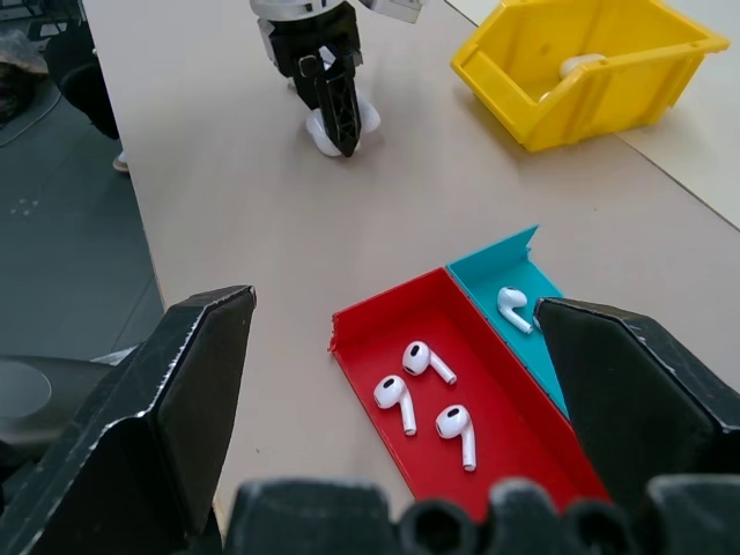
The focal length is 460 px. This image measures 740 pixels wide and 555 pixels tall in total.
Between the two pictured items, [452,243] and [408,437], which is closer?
[408,437]

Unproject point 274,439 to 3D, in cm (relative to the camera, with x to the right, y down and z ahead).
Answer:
(-4.4, 8.1, 22.7)

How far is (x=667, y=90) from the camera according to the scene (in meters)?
0.36

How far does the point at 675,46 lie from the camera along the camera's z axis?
0.34 metres

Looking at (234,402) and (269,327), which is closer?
(234,402)

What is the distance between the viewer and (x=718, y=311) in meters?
0.28

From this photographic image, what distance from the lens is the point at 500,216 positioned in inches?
12.75

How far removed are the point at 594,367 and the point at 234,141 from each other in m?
0.35

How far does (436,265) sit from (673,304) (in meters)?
0.15

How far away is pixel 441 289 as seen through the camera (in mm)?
268

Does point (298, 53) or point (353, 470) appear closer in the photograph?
point (353, 470)

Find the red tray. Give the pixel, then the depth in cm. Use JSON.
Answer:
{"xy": [382, 335], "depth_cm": 26.5}

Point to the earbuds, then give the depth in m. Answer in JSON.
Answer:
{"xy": [407, 407], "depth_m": 0.234}

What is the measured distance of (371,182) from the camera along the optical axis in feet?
1.13

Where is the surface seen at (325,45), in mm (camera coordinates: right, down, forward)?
(-26, -158, 311)

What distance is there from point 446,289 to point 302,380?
0.314 ft

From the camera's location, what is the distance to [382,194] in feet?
1.10

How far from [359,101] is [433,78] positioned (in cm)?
10.9

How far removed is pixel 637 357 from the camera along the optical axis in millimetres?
70
